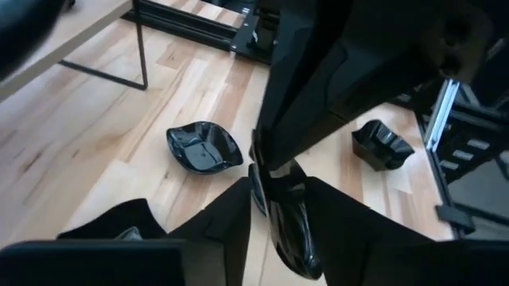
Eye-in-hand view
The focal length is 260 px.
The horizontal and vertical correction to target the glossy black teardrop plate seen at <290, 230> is 0.4 centimeters to the right and 1.5 centimeters down.
